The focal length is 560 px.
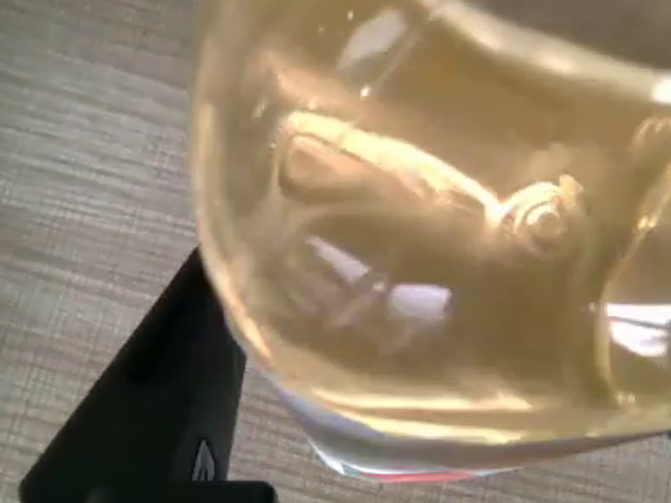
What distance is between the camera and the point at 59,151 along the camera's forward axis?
190 millimetres

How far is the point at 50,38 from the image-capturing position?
198 mm

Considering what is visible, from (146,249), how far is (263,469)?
0.252 ft

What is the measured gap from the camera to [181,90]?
19.3 centimetres

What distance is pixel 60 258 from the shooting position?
0.184m

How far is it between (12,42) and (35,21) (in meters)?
0.010

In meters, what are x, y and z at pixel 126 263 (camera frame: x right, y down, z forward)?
(-0.065, 0.004, 0.183)

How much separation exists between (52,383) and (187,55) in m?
0.114

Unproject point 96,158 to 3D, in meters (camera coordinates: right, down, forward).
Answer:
(-0.077, -0.030, 0.190)

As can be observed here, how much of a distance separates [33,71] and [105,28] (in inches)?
1.09

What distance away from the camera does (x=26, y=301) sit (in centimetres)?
18.2

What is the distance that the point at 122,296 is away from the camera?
181 millimetres

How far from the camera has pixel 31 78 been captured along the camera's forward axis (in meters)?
0.196

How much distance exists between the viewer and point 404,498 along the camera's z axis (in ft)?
0.551

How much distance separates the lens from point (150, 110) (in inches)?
7.56

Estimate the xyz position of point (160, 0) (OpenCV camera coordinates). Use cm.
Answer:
(-6.0, -8.7, 19.9)

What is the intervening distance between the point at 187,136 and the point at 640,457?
0.589 ft
